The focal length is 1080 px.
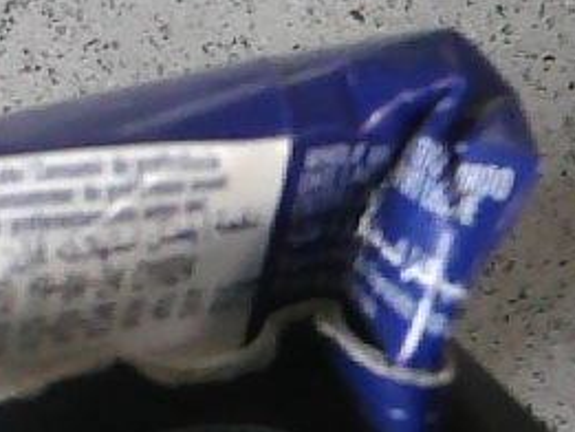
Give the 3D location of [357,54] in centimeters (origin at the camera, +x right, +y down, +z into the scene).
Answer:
(0.6, -1.4, 9.6)

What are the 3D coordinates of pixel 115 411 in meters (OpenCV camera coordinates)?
(-0.015, 0.017, 0.095)

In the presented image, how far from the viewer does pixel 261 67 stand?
0.095m

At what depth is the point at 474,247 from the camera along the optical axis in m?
0.091

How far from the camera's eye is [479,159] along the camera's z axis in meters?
0.090

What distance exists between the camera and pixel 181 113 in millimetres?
85

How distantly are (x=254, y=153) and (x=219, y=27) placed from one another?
217 mm

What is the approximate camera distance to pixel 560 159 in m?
0.297

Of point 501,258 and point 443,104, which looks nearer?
point 443,104

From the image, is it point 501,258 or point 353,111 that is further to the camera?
point 501,258

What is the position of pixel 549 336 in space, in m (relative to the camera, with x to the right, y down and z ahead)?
(0.070, 0.032, 0.296)

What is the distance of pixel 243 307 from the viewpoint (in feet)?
0.318

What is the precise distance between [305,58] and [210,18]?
208 millimetres

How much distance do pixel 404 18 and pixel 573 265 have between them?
8.1cm

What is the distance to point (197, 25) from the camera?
11.75 inches

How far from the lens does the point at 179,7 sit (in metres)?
0.298

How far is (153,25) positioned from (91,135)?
0.222 metres

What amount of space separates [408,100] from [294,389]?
29 mm

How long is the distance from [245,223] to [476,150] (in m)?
0.020

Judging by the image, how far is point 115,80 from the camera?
0.977 ft
